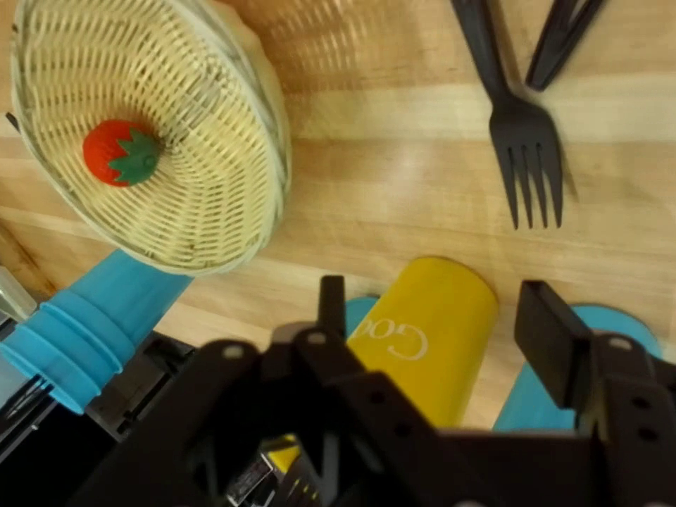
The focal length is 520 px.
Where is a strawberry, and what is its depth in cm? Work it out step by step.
Location: (120, 150)
Endpoints: (116, 186), (124, 121)
Size in the image = sqrt((124 - 116)**2 + (186 - 121)**2) = 65 px
Real size ~ 4.1 cm
Depth = focal length * real size / size in the image = 520 * 4.1 / 65 = 32.8 cm
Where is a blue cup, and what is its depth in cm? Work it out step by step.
Location: (74, 343)
Endpoints: (66, 288), (134, 352)
Size in the image = sqrt((134 - 66)**2 + (352 - 288)**2) = 93 px
Real size ~ 6.5 cm
Depth = focal length * real size / size in the image = 520 * 6.5 / 93 = 36.3 cm
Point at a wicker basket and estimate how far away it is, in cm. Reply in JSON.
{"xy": [152, 62], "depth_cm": 29.4}
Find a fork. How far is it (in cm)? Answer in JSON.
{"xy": [521, 125], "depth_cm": 20.3}
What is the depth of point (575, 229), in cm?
22.9
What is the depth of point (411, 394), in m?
0.232
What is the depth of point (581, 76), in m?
0.183
